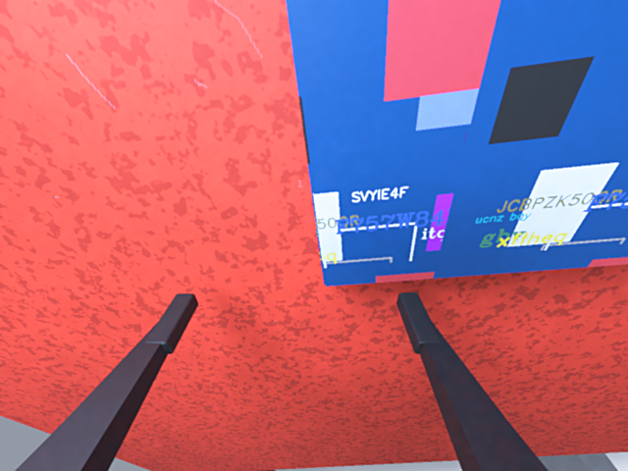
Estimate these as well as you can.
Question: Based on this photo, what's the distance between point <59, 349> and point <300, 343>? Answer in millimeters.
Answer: 189 millimeters

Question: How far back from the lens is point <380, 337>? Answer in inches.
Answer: 6.5 inches

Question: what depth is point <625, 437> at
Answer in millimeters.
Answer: 279 millimeters

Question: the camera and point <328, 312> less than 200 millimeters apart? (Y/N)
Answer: Y

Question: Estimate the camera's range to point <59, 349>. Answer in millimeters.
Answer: 179 millimeters

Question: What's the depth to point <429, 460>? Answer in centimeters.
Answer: 34.8 centimeters

